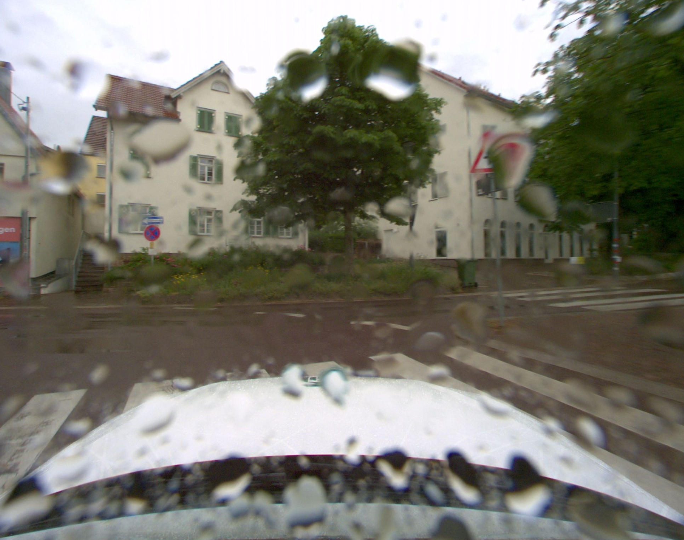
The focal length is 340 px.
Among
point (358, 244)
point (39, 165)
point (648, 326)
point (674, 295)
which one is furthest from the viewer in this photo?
point (358, 244)

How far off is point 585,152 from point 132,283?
14.8 meters

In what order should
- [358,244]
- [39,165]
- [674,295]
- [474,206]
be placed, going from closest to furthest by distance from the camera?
[674,295] < [39,165] < [474,206] < [358,244]

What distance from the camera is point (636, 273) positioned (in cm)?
1506

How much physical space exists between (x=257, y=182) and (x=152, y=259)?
22.1ft

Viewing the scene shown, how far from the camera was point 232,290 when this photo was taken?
35.9 feet

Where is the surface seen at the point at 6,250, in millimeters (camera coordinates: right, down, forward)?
(-13725, -747, 12796)

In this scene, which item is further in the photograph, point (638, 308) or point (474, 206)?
point (474, 206)

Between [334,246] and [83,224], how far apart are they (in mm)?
18171

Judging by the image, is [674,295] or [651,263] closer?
[674,295]

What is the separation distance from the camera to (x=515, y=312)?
26.0 ft

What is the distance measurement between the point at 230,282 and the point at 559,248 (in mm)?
25393

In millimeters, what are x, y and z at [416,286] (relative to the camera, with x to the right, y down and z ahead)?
(2379, 528, 11675)

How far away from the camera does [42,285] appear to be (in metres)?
13.4

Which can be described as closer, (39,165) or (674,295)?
(674,295)

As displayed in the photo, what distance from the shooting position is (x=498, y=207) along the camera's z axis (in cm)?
2276

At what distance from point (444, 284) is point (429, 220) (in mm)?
11901

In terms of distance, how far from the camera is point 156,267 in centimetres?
1425

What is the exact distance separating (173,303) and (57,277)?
10.5 metres

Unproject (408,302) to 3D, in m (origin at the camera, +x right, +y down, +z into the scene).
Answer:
(2.11, 1.03, 11.59)

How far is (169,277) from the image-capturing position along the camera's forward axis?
13.6m

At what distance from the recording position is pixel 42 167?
43.0 ft

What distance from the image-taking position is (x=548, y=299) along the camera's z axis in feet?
32.8
